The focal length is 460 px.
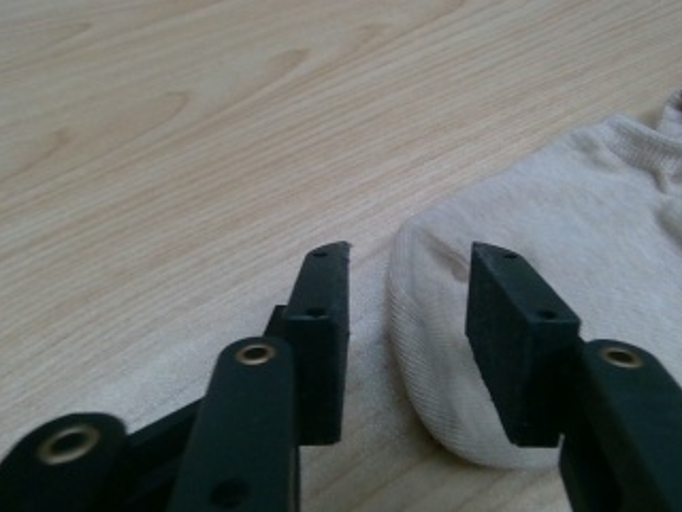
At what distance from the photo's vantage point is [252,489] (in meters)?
0.05

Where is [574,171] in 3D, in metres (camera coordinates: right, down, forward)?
(0.078, -0.028, 0.150)

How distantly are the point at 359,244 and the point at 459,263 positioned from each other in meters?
0.03

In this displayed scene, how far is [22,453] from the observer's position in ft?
0.18

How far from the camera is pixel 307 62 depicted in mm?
183

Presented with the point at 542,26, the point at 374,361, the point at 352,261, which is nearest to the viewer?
the point at 374,361

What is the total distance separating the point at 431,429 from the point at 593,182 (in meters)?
0.10

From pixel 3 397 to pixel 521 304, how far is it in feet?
0.39

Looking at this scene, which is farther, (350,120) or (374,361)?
(350,120)

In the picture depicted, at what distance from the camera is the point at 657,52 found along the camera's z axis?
18.8 cm

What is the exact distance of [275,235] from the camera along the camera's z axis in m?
0.14

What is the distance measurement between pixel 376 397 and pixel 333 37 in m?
0.15

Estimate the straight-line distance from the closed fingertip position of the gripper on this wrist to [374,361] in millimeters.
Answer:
21

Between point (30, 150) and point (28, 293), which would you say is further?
point (30, 150)

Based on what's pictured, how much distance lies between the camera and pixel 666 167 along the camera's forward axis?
0.490 ft

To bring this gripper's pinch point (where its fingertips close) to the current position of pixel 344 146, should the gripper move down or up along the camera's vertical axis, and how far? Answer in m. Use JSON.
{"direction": "up", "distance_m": 0.044}

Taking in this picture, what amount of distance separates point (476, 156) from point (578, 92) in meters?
0.06

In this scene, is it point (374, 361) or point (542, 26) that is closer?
point (374, 361)

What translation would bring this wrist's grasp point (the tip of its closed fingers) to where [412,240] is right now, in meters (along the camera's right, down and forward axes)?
(0.003, -0.011, 0.013)

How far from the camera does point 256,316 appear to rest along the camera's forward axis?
0.12m

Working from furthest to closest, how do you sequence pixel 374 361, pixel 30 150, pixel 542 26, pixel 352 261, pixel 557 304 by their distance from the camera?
pixel 542 26, pixel 30 150, pixel 352 261, pixel 374 361, pixel 557 304

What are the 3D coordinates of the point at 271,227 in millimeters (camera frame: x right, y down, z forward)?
(-21, -9, 140)

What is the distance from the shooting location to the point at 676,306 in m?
0.12

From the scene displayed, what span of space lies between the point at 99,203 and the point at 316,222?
67 mm

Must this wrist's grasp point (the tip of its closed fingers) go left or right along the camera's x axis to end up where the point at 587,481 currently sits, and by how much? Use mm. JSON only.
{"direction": "right", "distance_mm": 18}

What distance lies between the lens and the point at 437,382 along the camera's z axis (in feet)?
0.31

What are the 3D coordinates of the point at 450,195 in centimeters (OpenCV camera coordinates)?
(3.5, -1.9, 14.7)
